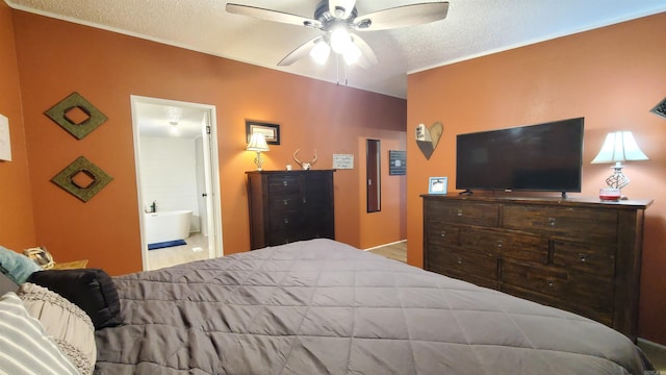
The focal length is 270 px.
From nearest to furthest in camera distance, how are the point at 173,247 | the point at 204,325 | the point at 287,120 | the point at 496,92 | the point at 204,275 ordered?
the point at 204,325 < the point at 204,275 < the point at 496,92 < the point at 287,120 < the point at 173,247

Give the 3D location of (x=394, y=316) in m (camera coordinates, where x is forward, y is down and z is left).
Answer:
(1.02, 0.49, -0.24)

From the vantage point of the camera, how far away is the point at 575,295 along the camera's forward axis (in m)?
1.97

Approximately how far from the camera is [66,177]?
219cm

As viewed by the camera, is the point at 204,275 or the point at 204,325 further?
the point at 204,275

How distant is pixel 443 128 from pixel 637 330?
2318 millimetres

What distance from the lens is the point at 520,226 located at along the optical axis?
221 centimetres

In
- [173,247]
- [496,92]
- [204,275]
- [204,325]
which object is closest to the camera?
[204,325]

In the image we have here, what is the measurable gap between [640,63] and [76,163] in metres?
4.55

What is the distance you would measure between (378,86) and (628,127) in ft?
9.03

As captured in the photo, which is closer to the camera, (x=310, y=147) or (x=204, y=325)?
(x=204, y=325)

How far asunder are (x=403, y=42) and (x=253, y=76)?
1681 mm

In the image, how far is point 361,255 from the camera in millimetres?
1746

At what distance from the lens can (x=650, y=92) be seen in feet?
6.64

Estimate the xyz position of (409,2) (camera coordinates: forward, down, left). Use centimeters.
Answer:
(203, -140, -58)

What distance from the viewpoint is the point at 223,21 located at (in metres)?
2.21

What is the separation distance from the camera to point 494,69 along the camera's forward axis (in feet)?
9.09

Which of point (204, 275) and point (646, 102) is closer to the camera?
point (204, 275)

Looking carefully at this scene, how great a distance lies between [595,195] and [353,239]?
2.77m

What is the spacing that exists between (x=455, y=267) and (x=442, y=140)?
1.45 metres

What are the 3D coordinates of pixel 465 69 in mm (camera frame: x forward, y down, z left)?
(2959, -1303, -1463)

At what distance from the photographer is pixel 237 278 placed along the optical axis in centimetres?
145

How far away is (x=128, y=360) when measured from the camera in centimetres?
84
